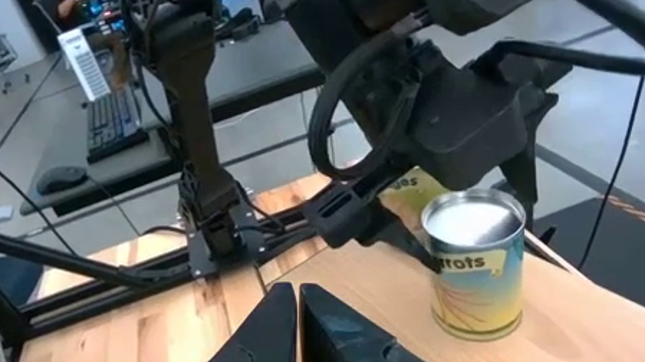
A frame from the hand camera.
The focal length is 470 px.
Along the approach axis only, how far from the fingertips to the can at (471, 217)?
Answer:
0.222 m or so.
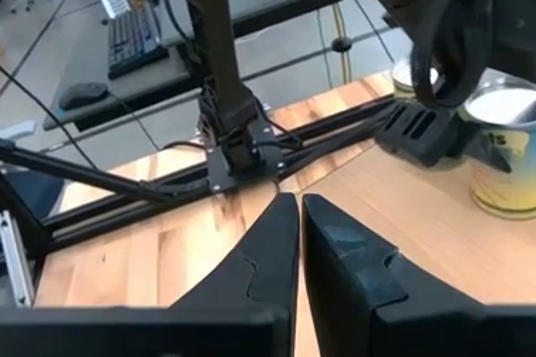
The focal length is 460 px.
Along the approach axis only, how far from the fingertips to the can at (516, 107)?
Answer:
0.231 m or so.
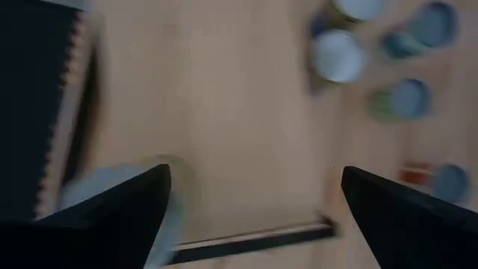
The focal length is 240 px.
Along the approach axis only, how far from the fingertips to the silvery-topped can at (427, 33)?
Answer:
0.271 m or so.
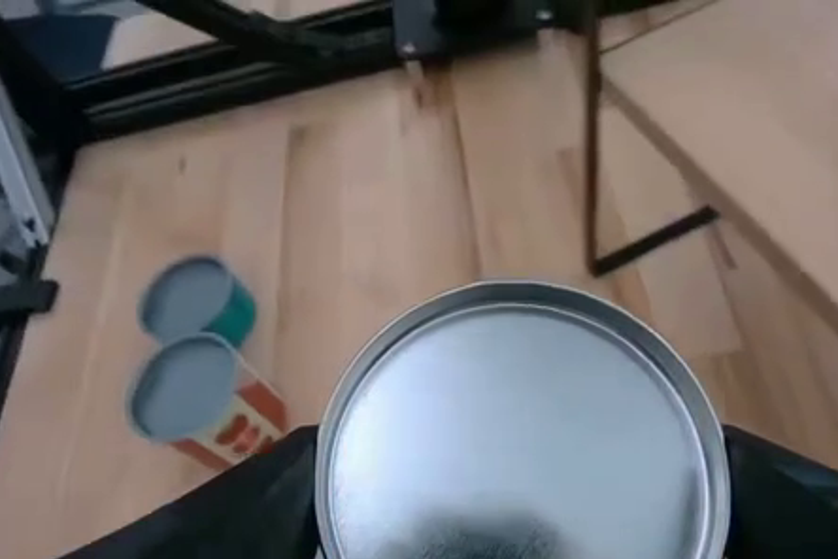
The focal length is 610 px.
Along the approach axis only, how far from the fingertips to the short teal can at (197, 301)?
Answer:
0.277 m or so.
